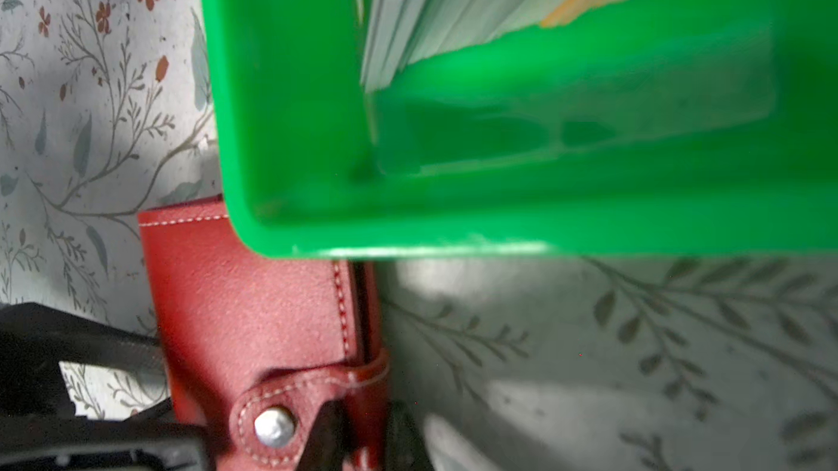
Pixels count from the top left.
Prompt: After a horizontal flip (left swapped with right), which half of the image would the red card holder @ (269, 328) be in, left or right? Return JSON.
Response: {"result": "right"}

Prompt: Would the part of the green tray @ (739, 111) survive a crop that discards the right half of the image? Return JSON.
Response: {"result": "no"}

